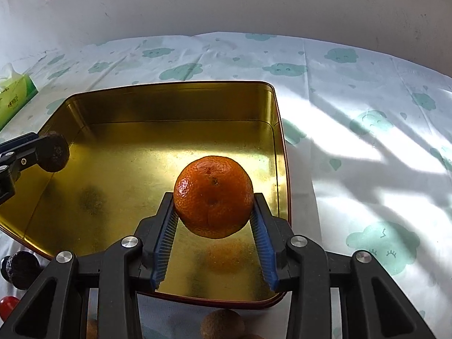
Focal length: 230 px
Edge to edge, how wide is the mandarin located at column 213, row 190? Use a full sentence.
Edge to edge, the mandarin located at column 213, row 190 spans 3.8 centimeters.

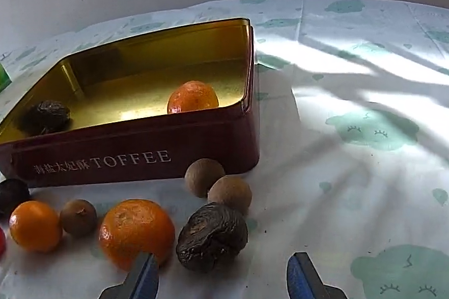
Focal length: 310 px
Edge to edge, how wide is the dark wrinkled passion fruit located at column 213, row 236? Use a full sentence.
Edge to edge, the dark wrinkled passion fruit located at column 213, row 236 spans 3.7 centimeters.

